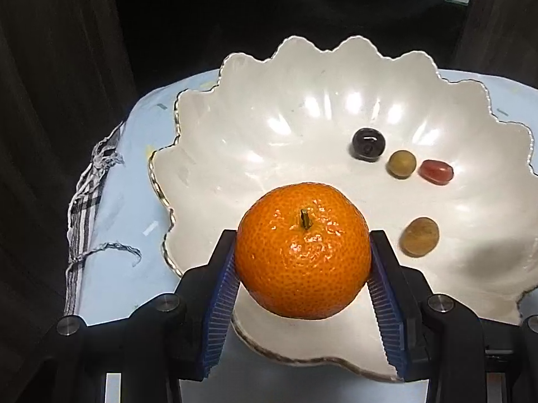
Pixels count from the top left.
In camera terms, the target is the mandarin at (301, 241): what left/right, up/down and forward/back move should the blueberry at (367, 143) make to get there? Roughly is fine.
54 mm left, 32 mm down, 183 mm back
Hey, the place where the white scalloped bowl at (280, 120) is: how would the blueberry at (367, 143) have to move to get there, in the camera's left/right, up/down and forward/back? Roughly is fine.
72 mm left, 20 mm up, 16 mm forward
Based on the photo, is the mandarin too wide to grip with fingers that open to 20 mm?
Yep
